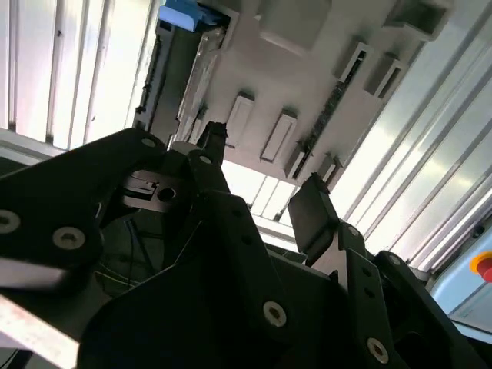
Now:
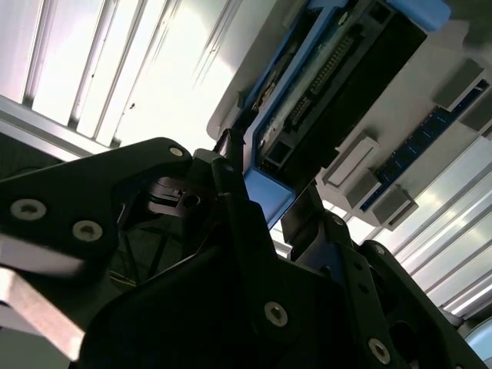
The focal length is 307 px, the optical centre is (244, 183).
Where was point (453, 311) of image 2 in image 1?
[419, 266]
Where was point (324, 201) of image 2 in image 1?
[269, 176]
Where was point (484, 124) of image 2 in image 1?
[377, 87]
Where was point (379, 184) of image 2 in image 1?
[302, 153]
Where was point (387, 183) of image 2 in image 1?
[309, 151]
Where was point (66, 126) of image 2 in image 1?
[43, 142]
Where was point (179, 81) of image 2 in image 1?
[124, 93]
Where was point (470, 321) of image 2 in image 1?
[435, 274]
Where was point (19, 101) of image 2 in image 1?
[6, 127]
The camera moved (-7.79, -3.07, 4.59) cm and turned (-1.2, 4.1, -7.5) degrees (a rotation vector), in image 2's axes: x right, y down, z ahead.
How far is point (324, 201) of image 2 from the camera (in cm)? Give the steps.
Same point in image 1: (269, 176)
Lens distortion: small
Corrected for the turn = (269, 176) rotated by (1.2, -4.1, 7.5) degrees = (248, 171)
Disparity in x = 248 - 324 = -76 px
Pixels from centre = 248 - 244 = 4 px
Depth = (focal length * move right - pixels from centre * move ahead) / disparity = (307 * (-7.79) - 4 * 4.59) / (-76) = (-2391.53 - 18.36) / (-76) = -2409.89 / (-76) = 31.7 cm
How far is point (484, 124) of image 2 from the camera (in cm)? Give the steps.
Same point in image 1: (377, 87)
Lens distortion: small
Corrected for the turn = (377, 87) rotated by (1.2, -4.1, 7.5) degrees = (364, 99)
Disparity in x = 364 - 484 = -120 px
Pixels from centre = 364 - 244 = 120 px
Depth = (focal length * move right - pixels from centre * move ahead) / disparity = (307 * (-7.79) - 120 * 4.59) / (-120) = (-2391.53 - 550.8) / (-120) = -2942.33 / (-120) = 24.5 cm
